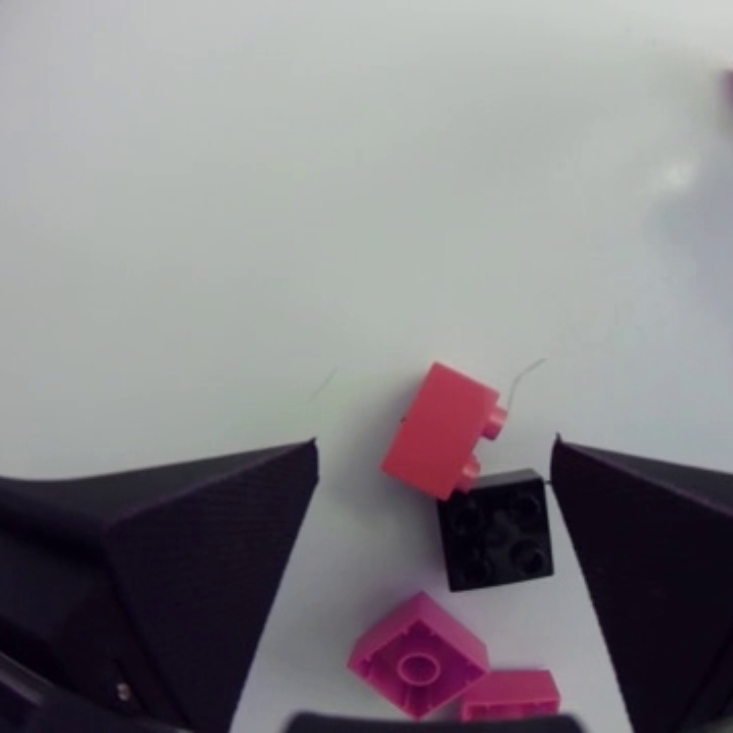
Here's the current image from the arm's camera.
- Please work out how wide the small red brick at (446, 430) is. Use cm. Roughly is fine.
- 2 centimeters.
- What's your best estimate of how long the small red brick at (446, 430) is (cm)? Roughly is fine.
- 3 centimeters.
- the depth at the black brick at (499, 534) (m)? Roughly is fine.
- 0.12 meters.
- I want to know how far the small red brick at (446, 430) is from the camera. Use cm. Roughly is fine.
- 11 centimeters.
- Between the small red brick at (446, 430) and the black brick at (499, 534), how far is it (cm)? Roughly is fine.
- 4 centimeters.
